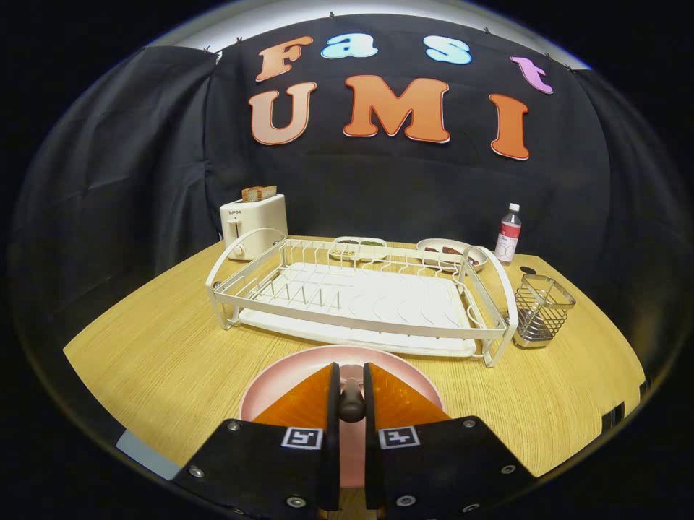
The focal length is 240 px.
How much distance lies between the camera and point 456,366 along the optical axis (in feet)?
0.84

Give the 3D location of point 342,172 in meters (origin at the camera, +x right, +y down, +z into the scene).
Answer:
(-0.016, -0.336, 0.748)

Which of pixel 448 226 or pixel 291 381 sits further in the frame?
pixel 448 226

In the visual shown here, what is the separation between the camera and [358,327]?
26.4 centimetres

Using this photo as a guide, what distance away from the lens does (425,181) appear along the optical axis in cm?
70.2

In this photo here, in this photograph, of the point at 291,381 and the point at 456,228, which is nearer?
the point at 291,381

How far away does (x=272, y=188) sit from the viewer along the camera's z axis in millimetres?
592

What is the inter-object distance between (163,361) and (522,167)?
1.08 m

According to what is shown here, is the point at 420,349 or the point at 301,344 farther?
the point at 301,344

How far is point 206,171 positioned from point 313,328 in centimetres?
88.8

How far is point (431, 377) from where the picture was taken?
243 mm

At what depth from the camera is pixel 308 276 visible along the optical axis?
1.580ft

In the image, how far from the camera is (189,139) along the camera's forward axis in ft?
2.23

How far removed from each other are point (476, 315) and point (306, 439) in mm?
351

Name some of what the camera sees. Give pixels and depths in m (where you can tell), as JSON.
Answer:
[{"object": "red label", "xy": [507, 232], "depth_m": 0.533}, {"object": "small wire basket", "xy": [541, 311]}, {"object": "light wooden table", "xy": [170, 362], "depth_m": 0.234}, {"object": "white wire dish rack", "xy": [358, 299]}, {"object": "cream toaster", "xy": [254, 223], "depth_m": 0.511}, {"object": "round pink plate", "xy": [285, 375], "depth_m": 0.222}]

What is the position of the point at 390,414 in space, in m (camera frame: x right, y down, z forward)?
(0.019, 0.076, 0.080)

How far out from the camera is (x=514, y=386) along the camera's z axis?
0.661 feet

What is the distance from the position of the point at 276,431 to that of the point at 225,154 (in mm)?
1020
